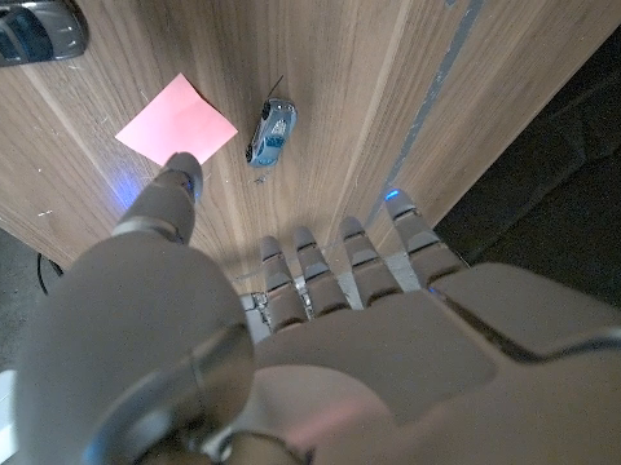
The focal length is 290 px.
Input: Work out how far point <95, 199> is from the camera's viewpoint. Use cm. No need to be exact. Spell it out.
Output: twenty-six centimetres
Input: please estimate depth for point <31, 292>
Use cm. No need to be exact. Spell it out.
Output: seventy-three centimetres
Input: What distance separates point <31, 292> from point <370, 97> in cm? No need to be exact. Spell it out.
Output: one hundred one centimetres
Input: Please compute the straight-line distance between point <329, 163> and point <36, 247>. Use cm. No need to be exact. Spell it out.
Output: thirty-five centimetres
Input: Next, the distance between point <95, 199> and point <590, 215>. Use cm. No need to be exact. Spell it out.
Output: seventy-one centimetres
Input: Say the depth of point <36, 247>. Use cm. No need to be exact. Spell it out.
Output: twenty-seven centimetres
Input: From the camera, how far is point <590, 215> in cm? No need to be exact. Spell it out.
Output: fifty-three centimetres
Input: depth of point <9, 29>
Use cm. No need to be exact. Spell it out.
Output: thirteen centimetres
